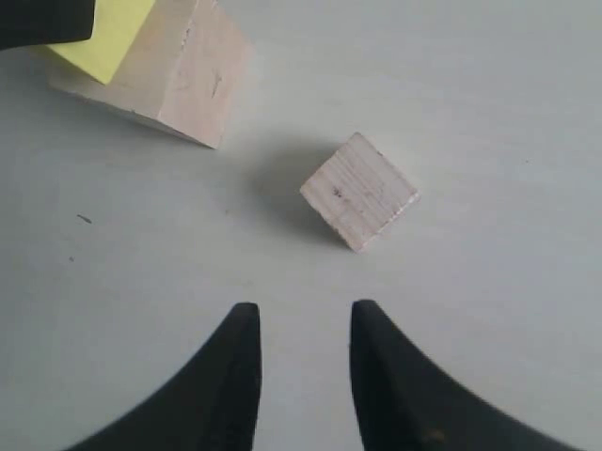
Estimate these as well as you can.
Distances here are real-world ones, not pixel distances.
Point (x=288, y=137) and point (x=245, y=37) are 76 millimeters apart.
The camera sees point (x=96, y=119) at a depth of 366 millimeters.
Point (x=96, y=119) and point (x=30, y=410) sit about 231 millimeters from each other.
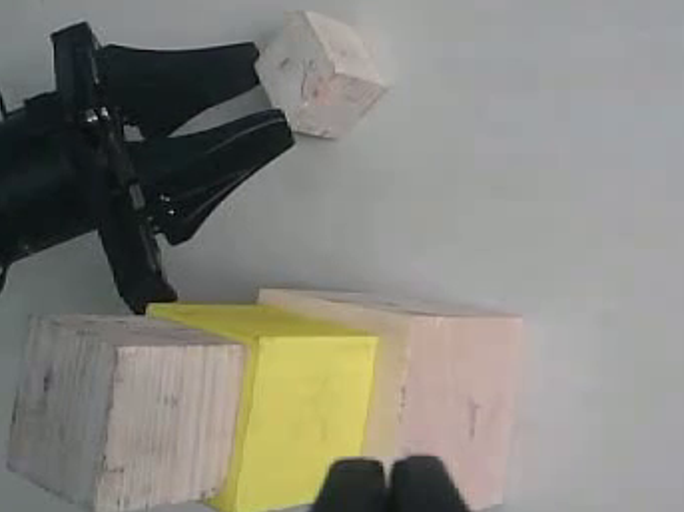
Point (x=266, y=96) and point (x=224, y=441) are 245 millimeters apart.
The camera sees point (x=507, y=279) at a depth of 429 millimeters.
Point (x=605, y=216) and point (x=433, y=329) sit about 87 millimeters from each other.
